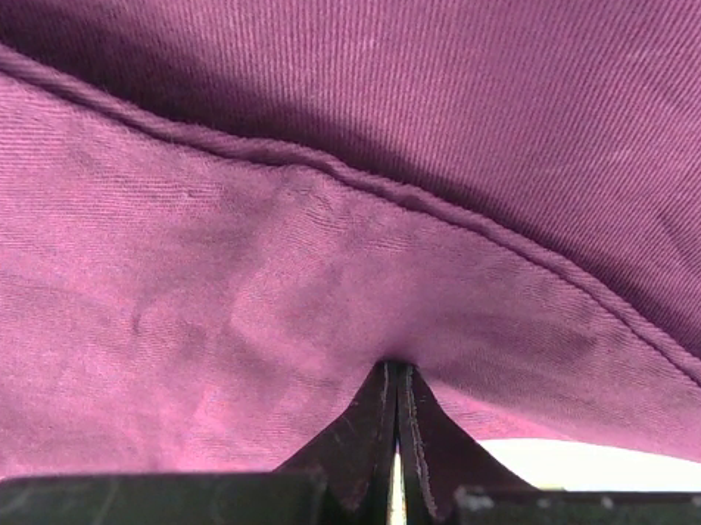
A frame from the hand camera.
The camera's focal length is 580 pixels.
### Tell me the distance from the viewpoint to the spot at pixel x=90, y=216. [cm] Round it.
10

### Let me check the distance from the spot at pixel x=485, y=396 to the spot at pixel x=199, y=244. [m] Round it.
0.07

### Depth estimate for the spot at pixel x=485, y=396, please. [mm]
132

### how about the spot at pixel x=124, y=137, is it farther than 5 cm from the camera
Yes.

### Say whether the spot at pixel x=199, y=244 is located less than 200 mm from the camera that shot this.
Yes.

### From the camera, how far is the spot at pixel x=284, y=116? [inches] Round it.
3

